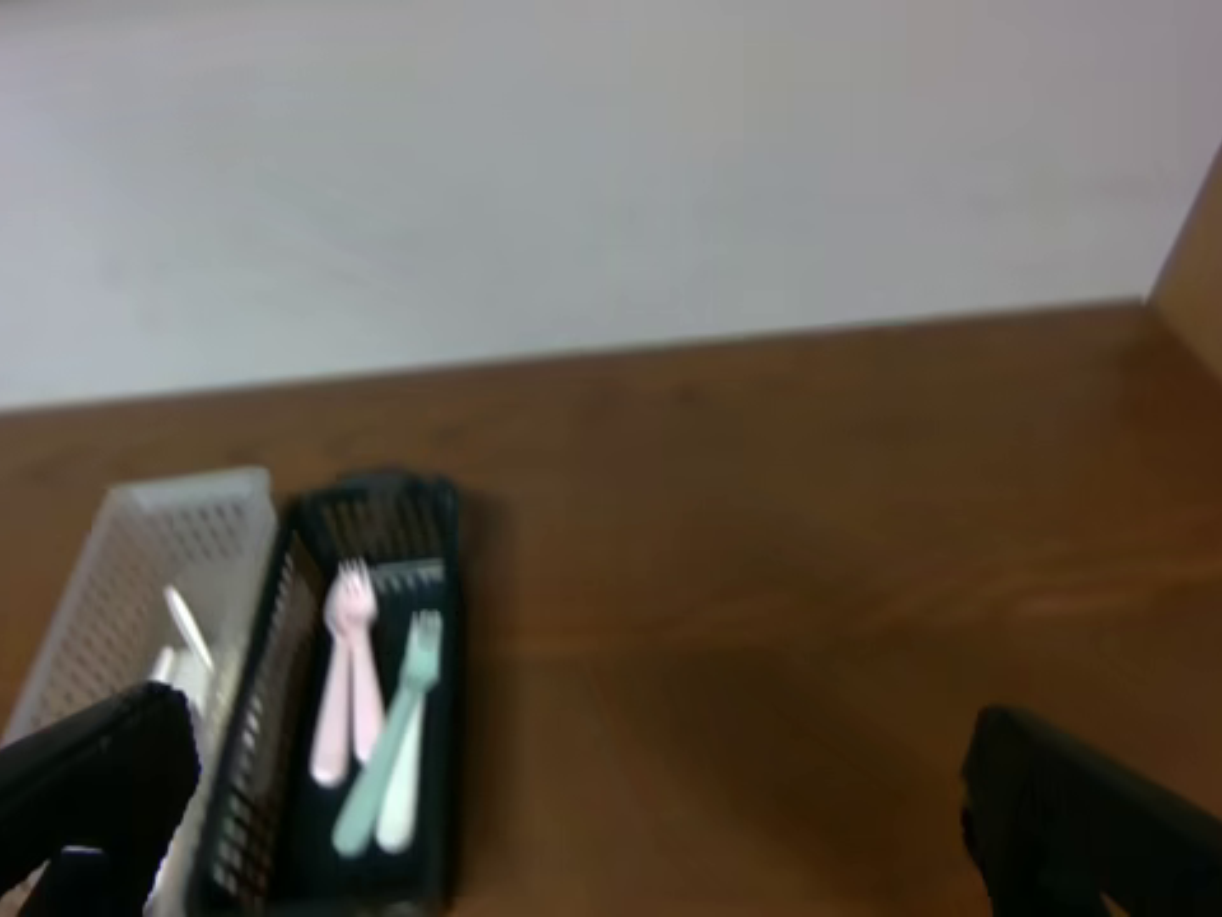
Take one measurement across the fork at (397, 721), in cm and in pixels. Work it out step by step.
Actual size ≈ 16.8 cm
Edge pixels: (346, 857), (438, 614)
Size in the image = √((438 - 346)² + (857 - 614)²) = 260 px
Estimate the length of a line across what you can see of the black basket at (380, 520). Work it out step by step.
Actual size ≈ 13.6 cm
Edge pixels: (237, 690), (460, 703)
Size in the image = √((460 - 237)² + (703 - 690)²) = 223 px
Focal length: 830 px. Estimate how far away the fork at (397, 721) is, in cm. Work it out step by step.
Depth = focal length · actual size / size in the image = 830 · 16.8 / 260 = 53.6 cm
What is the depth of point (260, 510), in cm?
59.1
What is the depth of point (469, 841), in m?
0.494
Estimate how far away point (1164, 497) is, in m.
0.622
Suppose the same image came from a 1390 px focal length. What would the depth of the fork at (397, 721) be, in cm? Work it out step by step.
Depth = focal length · actual size / size in the image = 1390 · 16.8 / 260 = 89.8 cm
